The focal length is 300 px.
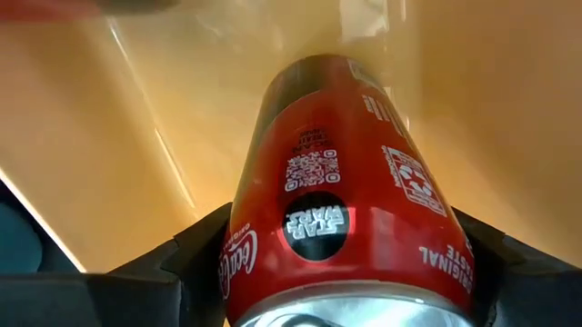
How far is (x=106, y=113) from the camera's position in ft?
0.474

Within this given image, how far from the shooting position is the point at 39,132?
0.114 metres

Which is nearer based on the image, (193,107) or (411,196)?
(411,196)

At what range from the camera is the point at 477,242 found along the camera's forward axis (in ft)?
0.237

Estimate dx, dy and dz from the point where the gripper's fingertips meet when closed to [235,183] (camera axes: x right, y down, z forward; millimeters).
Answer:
(-46, -7, 70)

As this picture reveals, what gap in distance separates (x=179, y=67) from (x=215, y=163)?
0.183ft

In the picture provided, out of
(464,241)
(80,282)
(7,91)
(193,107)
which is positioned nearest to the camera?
(80,282)

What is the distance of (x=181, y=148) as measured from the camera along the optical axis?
6.68 inches

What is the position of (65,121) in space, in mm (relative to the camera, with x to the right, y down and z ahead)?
(-98, -18, 124)

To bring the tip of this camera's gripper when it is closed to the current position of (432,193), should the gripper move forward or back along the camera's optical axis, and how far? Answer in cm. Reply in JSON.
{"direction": "back", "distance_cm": 3.9}

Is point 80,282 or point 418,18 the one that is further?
point 418,18

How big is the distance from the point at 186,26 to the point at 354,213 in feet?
0.413

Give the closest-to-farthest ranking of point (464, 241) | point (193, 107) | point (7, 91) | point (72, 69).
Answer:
point (464, 241), point (7, 91), point (72, 69), point (193, 107)

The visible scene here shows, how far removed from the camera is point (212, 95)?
0.155m

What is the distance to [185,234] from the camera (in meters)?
0.076

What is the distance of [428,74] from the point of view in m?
0.140

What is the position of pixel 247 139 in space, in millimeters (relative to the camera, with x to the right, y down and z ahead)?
(-26, -14, 167)

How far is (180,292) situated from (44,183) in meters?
0.092

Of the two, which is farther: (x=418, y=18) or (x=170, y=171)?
(x=170, y=171)

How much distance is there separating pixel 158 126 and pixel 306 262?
0.136 m

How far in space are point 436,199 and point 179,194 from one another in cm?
15.4

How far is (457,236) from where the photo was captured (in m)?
0.064

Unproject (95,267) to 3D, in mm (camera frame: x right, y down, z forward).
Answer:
(-85, 44, 124)

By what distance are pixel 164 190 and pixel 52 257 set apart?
12.0cm

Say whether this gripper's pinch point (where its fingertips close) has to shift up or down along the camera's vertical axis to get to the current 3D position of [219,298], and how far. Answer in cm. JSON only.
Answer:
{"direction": "down", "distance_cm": 1.9}

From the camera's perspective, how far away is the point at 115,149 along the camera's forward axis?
0.484 ft

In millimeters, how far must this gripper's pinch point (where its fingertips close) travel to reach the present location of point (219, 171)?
88
